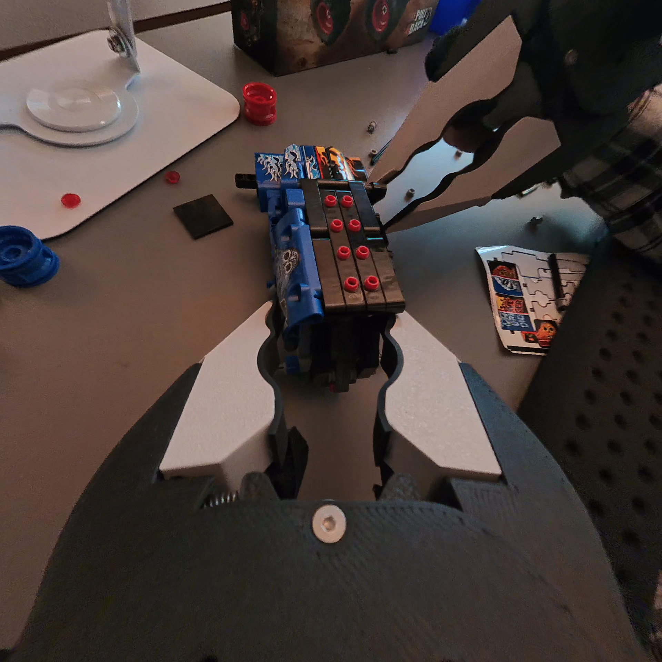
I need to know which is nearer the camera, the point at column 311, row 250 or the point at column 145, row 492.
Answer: point at column 145, row 492
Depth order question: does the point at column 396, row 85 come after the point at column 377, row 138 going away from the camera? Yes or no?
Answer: Yes.
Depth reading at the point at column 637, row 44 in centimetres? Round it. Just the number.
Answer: 13
